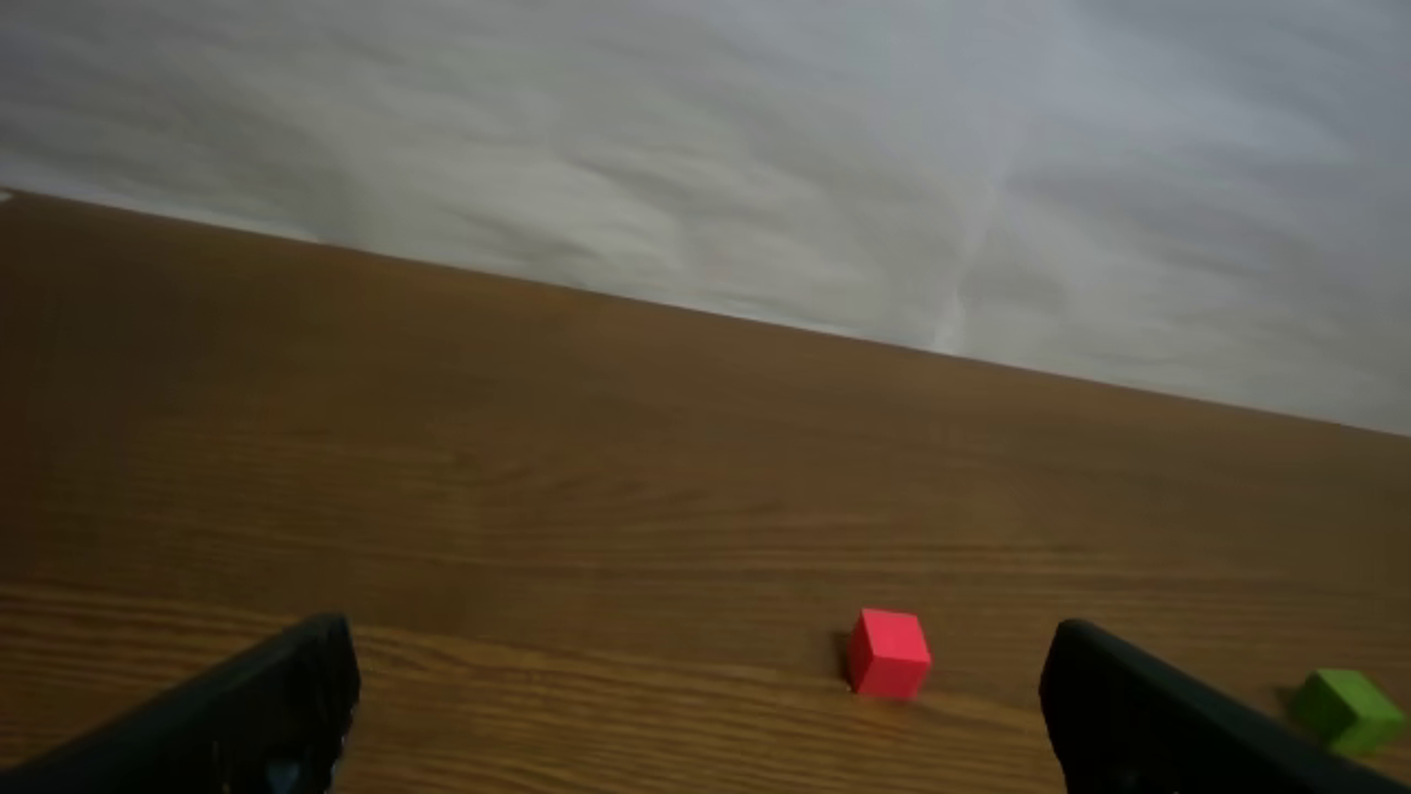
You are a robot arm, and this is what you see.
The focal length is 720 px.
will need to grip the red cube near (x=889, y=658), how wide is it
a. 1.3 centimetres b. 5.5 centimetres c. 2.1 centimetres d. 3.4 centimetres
d. 3.4 centimetres
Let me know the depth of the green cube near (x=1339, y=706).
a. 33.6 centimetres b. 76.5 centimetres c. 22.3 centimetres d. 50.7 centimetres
a. 33.6 centimetres
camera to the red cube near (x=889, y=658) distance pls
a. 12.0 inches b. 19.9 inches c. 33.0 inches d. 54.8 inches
a. 12.0 inches
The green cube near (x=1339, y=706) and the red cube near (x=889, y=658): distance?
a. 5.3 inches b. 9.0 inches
b. 9.0 inches
